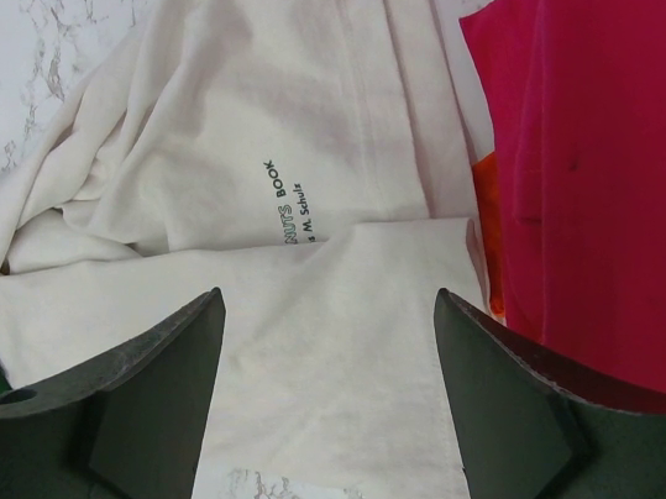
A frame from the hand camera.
Query: how about the cream cloth at (311, 347), is it farther than 6.8 in from the camera
Result: yes
Query: how about point (141, 476), is it farther than 8.2 in from the camera
Result: no
Query: how about point (66, 483), is it farther than 1 in from the camera
Result: yes
Query: how about point (192, 134), is it farther than 20 in from the camera
Result: no
Query: how about point (417, 127), is it farther than 6 in from the camera
Result: yes
